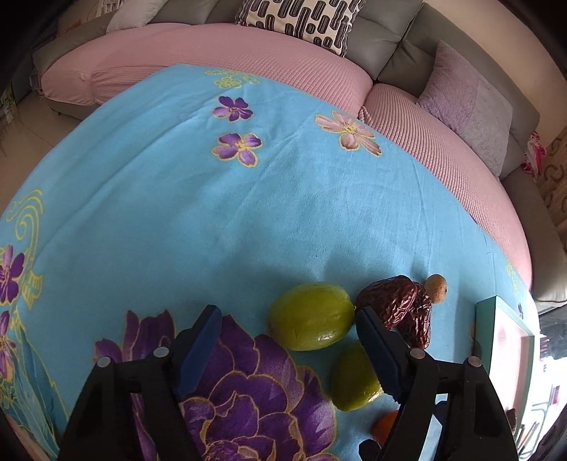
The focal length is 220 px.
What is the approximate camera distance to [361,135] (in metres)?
0.226

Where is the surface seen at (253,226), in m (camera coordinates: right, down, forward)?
(-0.022, -0.015, 0.142)

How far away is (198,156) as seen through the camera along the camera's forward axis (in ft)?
0.488

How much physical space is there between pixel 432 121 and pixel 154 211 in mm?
632

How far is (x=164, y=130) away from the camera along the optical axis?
5.82 inches

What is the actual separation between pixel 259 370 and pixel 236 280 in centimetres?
5.4

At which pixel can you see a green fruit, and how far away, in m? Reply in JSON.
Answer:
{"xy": [311, 316], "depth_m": 0.101}

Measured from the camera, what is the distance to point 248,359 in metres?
0.108

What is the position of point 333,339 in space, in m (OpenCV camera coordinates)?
(0.024, 0.047, 0.106)

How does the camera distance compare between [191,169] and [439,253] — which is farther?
[439,253]

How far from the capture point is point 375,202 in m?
0.186

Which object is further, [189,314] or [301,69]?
[301,69]

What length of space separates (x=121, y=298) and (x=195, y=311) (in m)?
0.046

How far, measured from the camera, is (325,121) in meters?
0.214

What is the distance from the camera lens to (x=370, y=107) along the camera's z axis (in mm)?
373

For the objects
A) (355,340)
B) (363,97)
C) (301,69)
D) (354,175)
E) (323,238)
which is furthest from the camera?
(363,97)

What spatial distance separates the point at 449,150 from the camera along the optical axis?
1.117 feet

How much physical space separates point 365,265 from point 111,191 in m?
0.199
